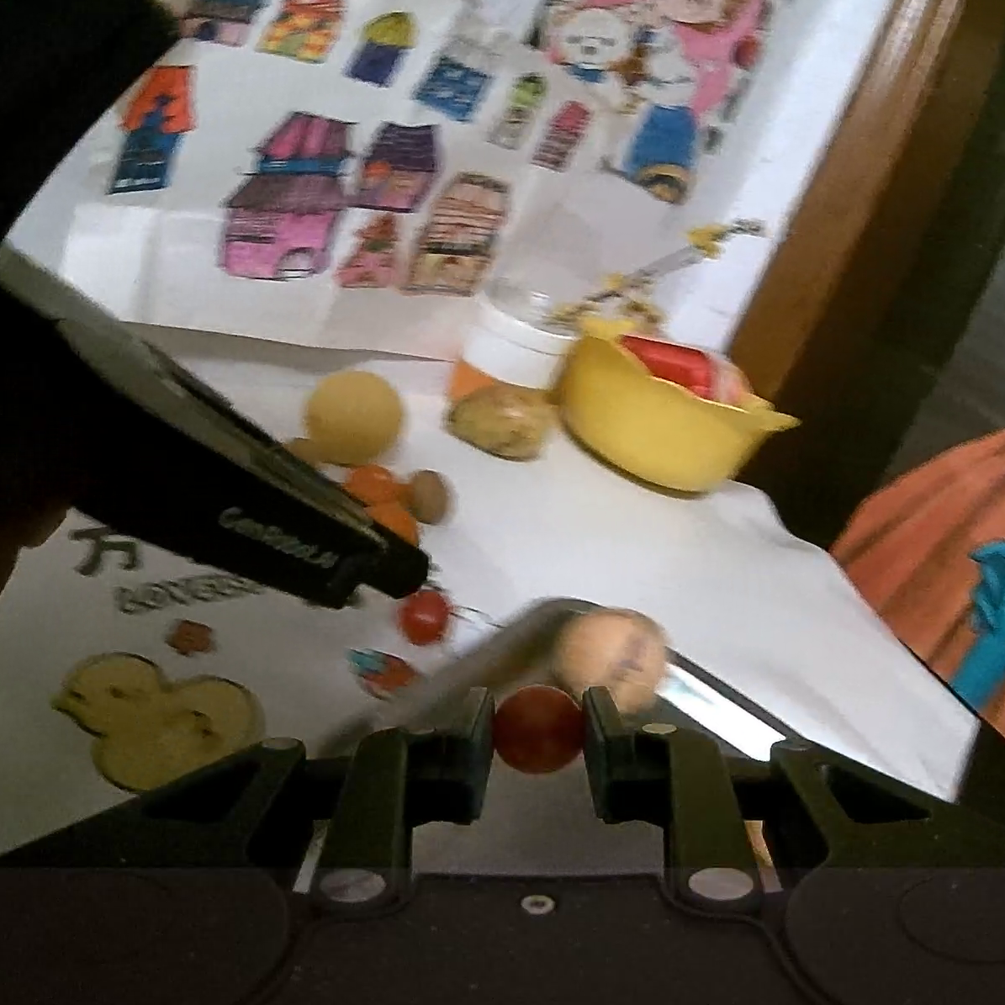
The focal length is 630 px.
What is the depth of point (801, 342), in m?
0.570
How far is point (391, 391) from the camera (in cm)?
34.8
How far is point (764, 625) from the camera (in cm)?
41.2
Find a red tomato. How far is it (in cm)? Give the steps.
Pixel: (537, 722)
Edges: (538, 685), (538, 774)
Span in the image = 774 - 685 = 89 px
True span ~ 2.1 cm
Distance from the camera = focal length * true span / span in the image = 630 * 2.1 / 89 = 14.9 cm
